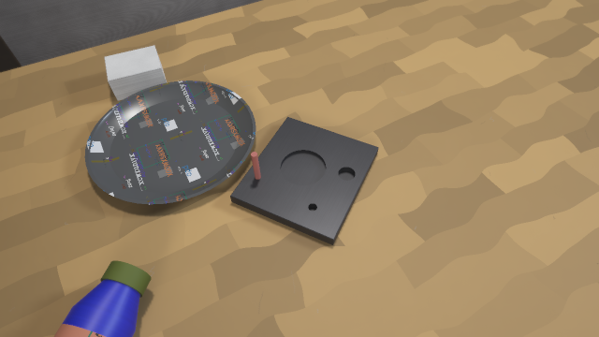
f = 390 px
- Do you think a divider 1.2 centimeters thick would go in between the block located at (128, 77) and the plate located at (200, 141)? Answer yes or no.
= No
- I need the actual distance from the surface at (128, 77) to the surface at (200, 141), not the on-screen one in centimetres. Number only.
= 11.1
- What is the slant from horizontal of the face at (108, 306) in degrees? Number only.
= 31
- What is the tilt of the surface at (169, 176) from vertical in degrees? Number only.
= 90
